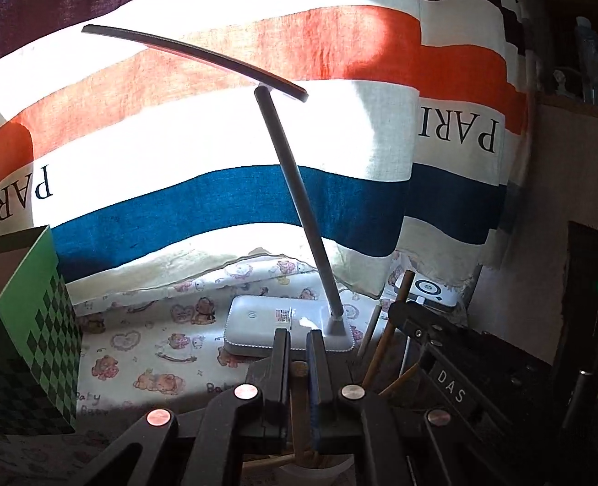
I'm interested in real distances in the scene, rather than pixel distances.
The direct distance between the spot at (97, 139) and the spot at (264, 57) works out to 17.2cm.
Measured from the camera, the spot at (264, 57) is 20.4cm away.
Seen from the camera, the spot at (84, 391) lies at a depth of 17.3cm.
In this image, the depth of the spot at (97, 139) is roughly 20.6cm.
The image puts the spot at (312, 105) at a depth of 20.4cm.
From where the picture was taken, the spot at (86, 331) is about 23.9cm away.
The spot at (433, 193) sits 28.5cm from the camera.
